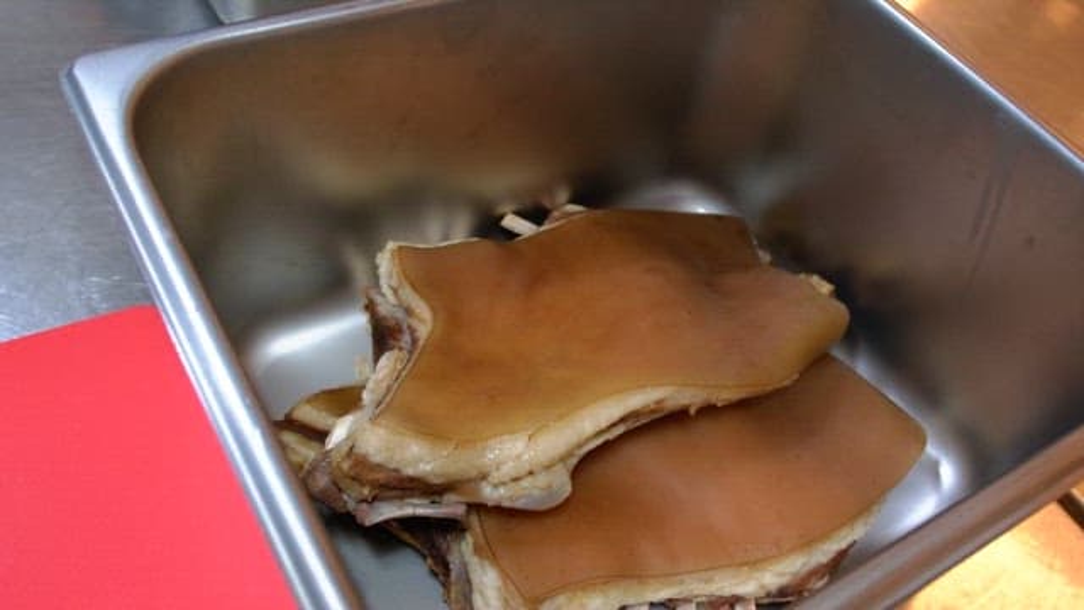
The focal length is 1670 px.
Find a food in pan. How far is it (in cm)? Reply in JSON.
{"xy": [558, 353], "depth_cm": 64.5}
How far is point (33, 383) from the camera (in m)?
0.67
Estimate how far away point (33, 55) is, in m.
0.80
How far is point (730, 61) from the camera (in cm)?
80.5
